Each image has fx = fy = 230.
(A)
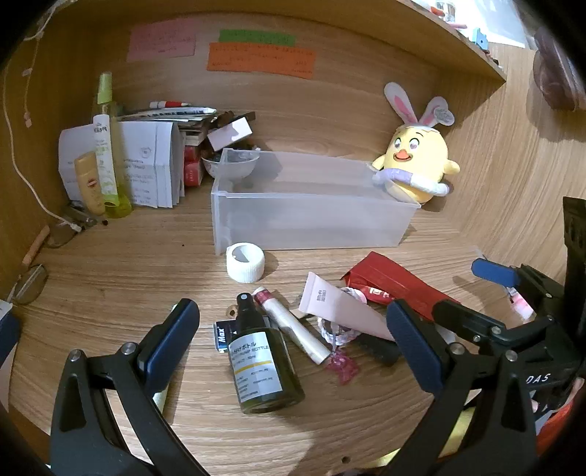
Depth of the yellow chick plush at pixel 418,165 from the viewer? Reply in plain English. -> Roughly 37.6 centimeters from the viewpoint.
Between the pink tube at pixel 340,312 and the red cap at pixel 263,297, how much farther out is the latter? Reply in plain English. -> Roughly 4.0 centimeters farther from the camera.
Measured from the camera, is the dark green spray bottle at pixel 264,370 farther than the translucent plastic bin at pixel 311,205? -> No.
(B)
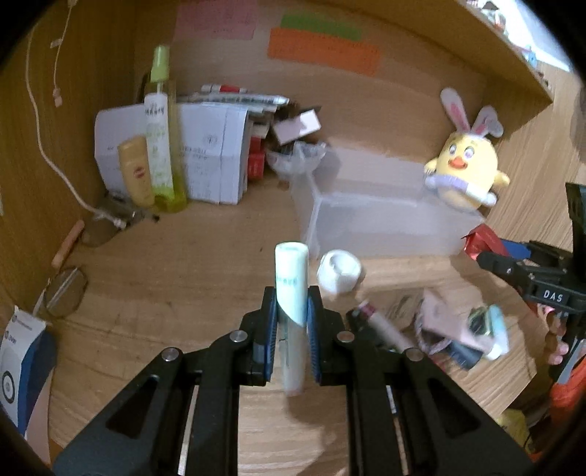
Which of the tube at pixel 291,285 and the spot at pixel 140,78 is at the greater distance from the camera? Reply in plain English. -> The spot at pixel 140,78.
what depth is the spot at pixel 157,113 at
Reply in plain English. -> 19.1 centimeters.
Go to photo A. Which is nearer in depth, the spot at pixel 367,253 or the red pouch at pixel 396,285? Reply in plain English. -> The red pouch at pixel 396,285 is closer to the camera.
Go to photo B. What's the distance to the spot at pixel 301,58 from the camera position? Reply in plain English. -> Looks like 30.8 centimeters.
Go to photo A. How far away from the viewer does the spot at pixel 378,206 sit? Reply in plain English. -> I'd estimate 25.0 centimeters.
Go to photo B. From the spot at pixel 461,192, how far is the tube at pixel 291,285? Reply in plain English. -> The distance is about 42.5 centimeters.
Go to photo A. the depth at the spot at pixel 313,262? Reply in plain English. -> Depth: 26.1 centimeters.
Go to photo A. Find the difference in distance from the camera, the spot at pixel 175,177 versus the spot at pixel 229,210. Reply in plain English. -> Approximately 8.3 centimeters.
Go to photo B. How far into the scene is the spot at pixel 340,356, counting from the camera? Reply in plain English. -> It's roughly 7.0 centimeters from the lens.
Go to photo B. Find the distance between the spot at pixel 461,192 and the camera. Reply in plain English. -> Roughly 34.3 centimeters from the viewpoint.
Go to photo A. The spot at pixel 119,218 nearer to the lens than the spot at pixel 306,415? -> No.
